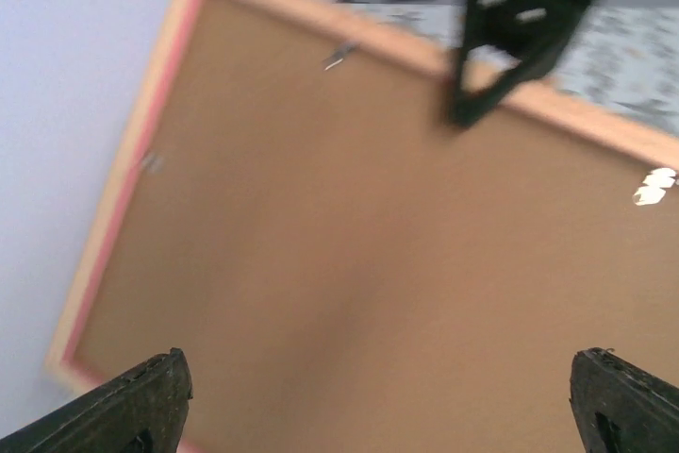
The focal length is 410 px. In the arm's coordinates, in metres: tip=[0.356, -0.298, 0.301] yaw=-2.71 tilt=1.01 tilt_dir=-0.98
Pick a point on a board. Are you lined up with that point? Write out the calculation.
Board: at (380, 261)
Where the gripper would land, going straight down: (455, 438)
Gap right in the picture ~ -0.031 m
Gap up in the picture ~ 0.099 m
Picture right, in the arm's axes = (cos(yaw), sin(yaw)) = (cos(-2.71), sin(-2.71)) = (-0.908, -0.418)
Picture up, in the arm's axes = (-sin(yaw), cos(yaw)) = (0.418, -0.908)
Move = gap right * picture right + gap up * picture up = -0.031 * (-0.908, -0.418) + 0.099 * (0.418, -0.908) = (0.070, -0.077) m
Target = tip + move = (0.356, -0.298) + (0.070, -0.077) = (0.426, -0.375) m
Length of the move = sqrt(0.070**2 + (-0.077)**2) = 0.104 m
Lined up (within 0.02 m)? 0.104 >= 0.02, so no
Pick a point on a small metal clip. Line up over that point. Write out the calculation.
Small metal clip: at (349, 46)
Where the gripper would land, going straight down: (455, 438)
Gap right in the picture ~ -0.032 m
Gap up in the picture ~ 0.215 m
Picture right, in the arm's axes = (cos(yaw), sin(yaw)) = (cos(-2.71), sin(-2.71)) = (-0.908, -0.418)
Picture up, in the arm's axes = (-sin(yaw), cos(yaw)) = (0.418, -0.908)
Move = gap right * picture right + gap up * picture up = -0.032 * (-0.908, -0.418) + 0.215 * (0.418, -0.908) = (0.119, -0.182) m
Target = tip + move = (0.356, -0.298) + (0.119, -0.182) = (0.475, -0.480) m
Length of the move = sqrt(0.119**2 + (-0.182)**2) = 0.217 m
Lined up to begin with (within 0.02 m)? 0.217 >= 0.02, so no
